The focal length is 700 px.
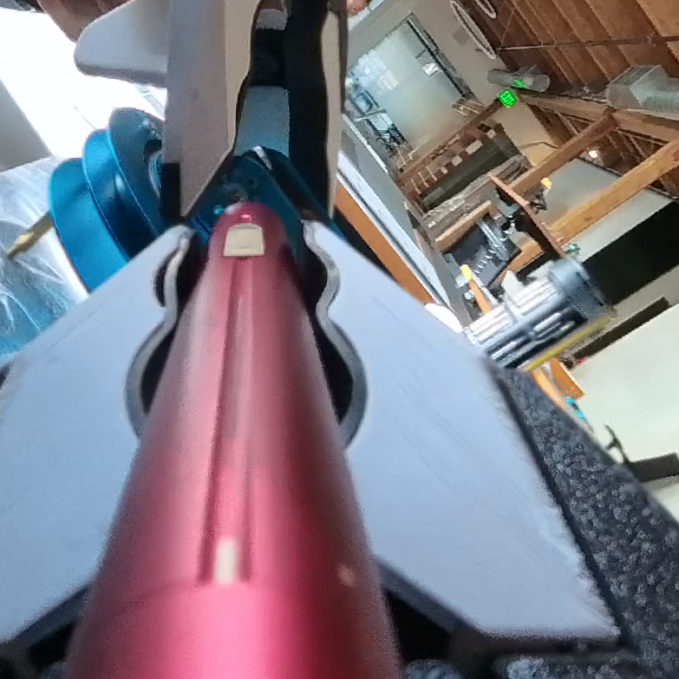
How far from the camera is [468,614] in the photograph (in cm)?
6.8

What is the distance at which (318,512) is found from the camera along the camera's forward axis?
6.3 centimetres

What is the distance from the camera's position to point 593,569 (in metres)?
0.074

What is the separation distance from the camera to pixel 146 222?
0.619ft
